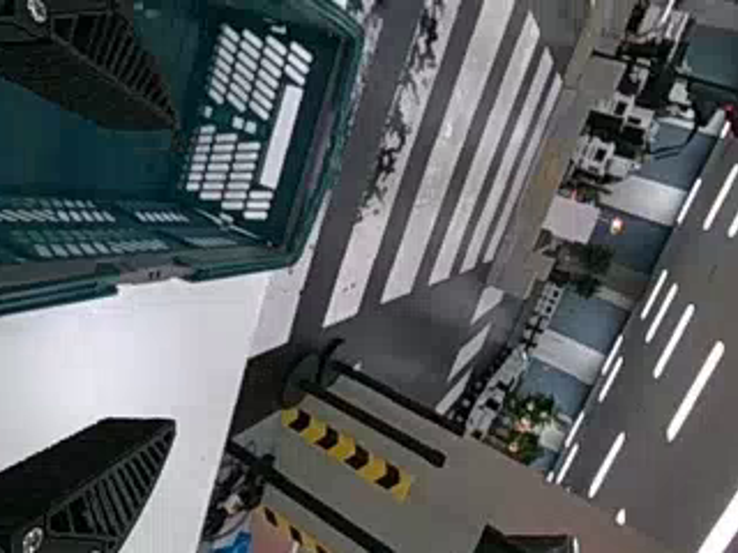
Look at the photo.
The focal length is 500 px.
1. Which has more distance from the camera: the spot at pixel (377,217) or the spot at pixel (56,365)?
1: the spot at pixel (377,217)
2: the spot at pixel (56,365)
1: the spot at pixel (377,217)
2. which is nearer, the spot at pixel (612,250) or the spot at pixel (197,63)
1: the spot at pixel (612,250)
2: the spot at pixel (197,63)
2: the spot at pixel (197,63)
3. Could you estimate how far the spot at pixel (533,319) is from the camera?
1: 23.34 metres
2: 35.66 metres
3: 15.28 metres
3: 15.28 metres
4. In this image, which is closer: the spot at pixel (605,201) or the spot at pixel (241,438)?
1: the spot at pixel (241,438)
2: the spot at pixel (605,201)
1: the spot at pixel (241,438)
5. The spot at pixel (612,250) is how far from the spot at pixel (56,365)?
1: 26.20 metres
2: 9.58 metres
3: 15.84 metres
3: 15.84 metres
